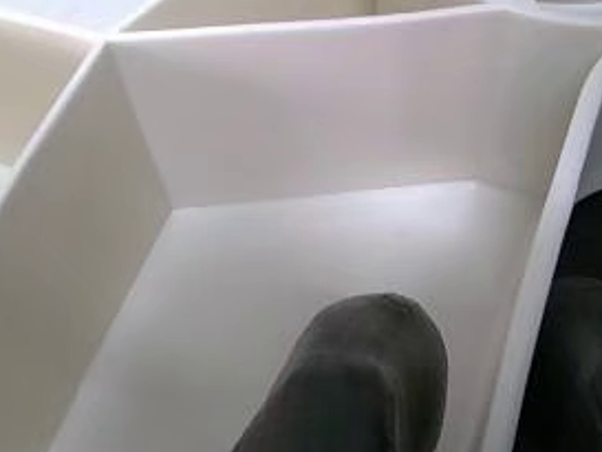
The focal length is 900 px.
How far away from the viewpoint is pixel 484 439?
0.235 feet

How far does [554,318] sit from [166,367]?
69mm

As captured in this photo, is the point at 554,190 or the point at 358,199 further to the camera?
the point at 358,199

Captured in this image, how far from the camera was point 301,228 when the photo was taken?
147mm

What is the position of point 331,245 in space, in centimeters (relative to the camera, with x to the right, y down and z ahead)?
(0.5, 0.3, 14.3)

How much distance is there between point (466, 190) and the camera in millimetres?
142

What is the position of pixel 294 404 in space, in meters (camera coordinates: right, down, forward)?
(0.000, 0.014, 0.071)

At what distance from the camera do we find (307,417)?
0.223 ft

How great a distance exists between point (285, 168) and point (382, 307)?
1.96 inches

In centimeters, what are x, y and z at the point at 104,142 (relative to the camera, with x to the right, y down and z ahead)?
(-2.8, -1.2, 13.2)

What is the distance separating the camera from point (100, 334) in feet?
0.460

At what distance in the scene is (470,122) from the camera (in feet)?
0.434

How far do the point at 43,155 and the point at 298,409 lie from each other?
0.065 metres

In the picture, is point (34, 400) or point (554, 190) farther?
point (34, 400)

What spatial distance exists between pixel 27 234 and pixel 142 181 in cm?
2.8

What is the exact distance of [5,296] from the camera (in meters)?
0.116

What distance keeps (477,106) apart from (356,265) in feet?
0.100

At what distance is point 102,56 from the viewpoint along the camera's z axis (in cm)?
12.7

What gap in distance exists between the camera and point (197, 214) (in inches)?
6.03

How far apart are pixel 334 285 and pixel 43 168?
45 mm
